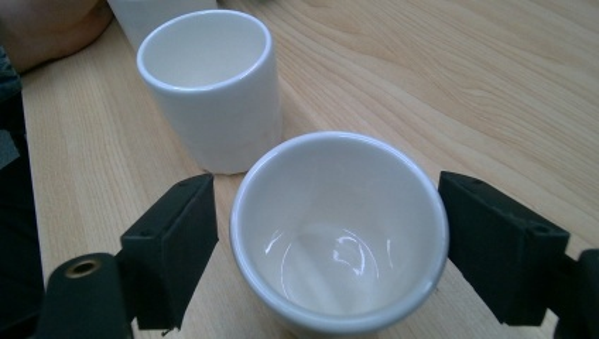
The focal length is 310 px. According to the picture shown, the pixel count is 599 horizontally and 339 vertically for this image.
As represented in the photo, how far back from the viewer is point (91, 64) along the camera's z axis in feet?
0.81

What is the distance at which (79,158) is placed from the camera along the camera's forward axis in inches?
7.62

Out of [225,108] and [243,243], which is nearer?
[243,243]

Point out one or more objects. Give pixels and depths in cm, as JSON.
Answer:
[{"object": "white cup", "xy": [339, 233], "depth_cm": 13.8}]

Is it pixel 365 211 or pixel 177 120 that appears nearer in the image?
pixel 365 211

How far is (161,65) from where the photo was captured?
150 mm

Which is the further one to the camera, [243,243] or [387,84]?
[387,84]

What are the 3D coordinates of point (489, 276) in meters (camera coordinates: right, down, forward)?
(0.046, 0.026, 0.074)

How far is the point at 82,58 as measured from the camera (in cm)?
25.3

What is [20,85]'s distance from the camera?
23.4 cm

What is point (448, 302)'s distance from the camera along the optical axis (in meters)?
0.14

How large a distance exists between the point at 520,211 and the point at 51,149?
0.25m

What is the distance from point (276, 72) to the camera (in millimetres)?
151

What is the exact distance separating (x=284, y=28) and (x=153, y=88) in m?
0.17

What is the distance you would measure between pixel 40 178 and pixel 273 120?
150 millimetres

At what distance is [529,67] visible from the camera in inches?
8.85

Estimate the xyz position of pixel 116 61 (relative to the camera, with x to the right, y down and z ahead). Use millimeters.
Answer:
(-149, -88, 249)

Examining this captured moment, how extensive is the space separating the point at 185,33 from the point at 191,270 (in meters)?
0.13
